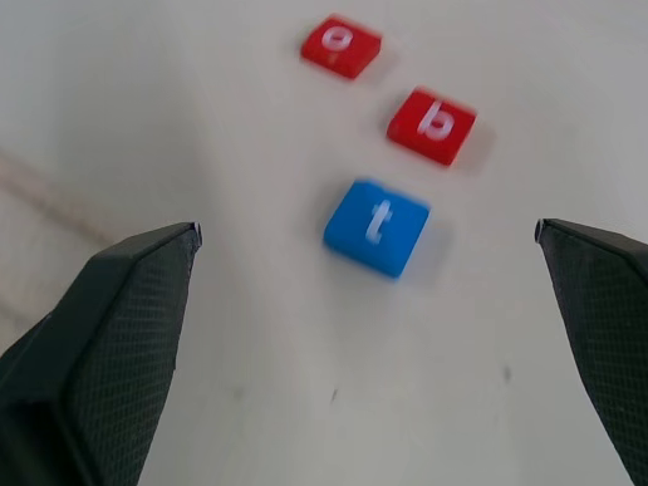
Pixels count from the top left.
| the blue block at pixel <374, 226> vs the red block at pixel <342, 47> nearer | The blue block |
| object width the blue block at pixel <374, 226> | 0.033 m |
